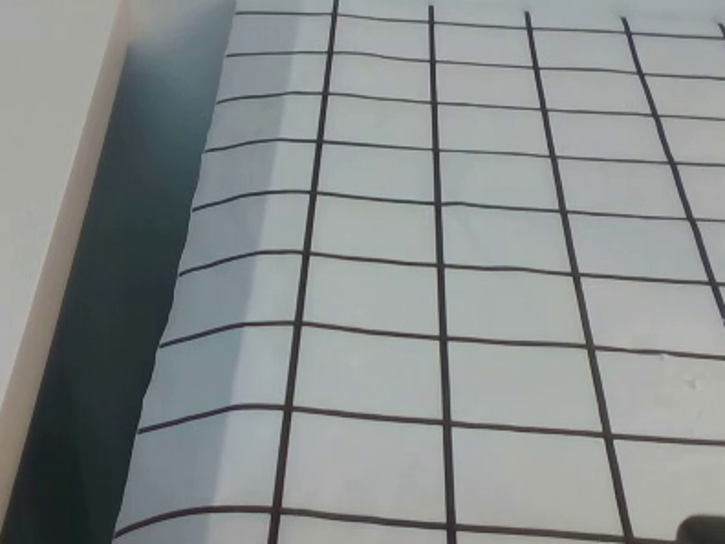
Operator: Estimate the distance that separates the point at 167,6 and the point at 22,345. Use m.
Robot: 0.291 meters
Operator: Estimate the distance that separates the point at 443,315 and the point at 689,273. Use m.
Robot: 0.112 meters
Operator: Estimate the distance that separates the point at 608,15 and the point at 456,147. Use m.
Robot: 0.168 meters
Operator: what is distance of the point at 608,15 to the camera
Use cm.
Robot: 63.9 centimeters
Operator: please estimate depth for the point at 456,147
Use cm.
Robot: 52.8 centimeters
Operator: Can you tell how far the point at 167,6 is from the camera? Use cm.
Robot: 61.8 centimeters
